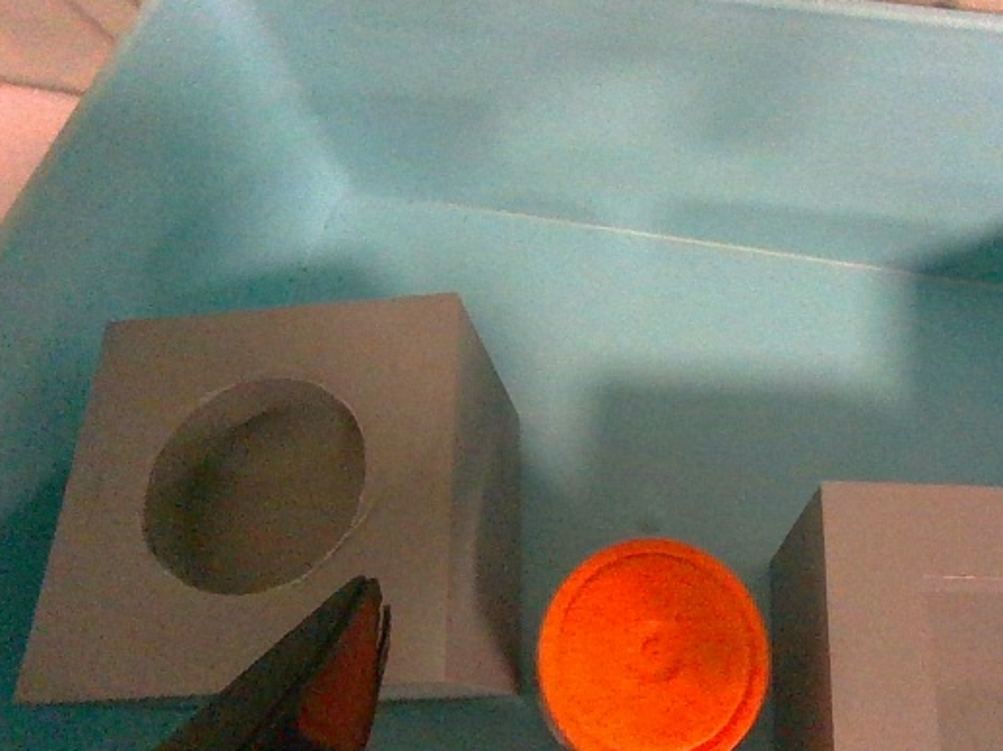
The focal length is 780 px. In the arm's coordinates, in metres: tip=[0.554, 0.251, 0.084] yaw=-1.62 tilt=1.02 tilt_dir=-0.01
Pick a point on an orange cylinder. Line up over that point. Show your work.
Orange cylinder: at (656, 656)
Where the gripper would land: (665, 669)
Error right in the picture ≈ -0.001 m
Error up in the picture ≈ 0.003 m
Picture right, in the arm's axes = (cos(yaw), sin(yaw)) = (cos(-1.62), sin(-1.62)) = (-0.049, -0.999)
Picture up, in the arm's axes = (-sin(yaw), cos(yaw)) = (0.999, -0.049)
Move = error right · picture right + error up · picture up = -0.001 · (-0.049, -0.999) + 0.003 · (0.999, -0.049) = (0.003, 0.001) m
Goal = tip + move = (0.554, 0.251) + (0.003, 0.001) = (0.557, 0.252) m
Length of the move = √(0.003² + 0.001²) = 0.003 m
Lined up to begin with (within 0.02 m)? 0.003 < 0.02, so yes
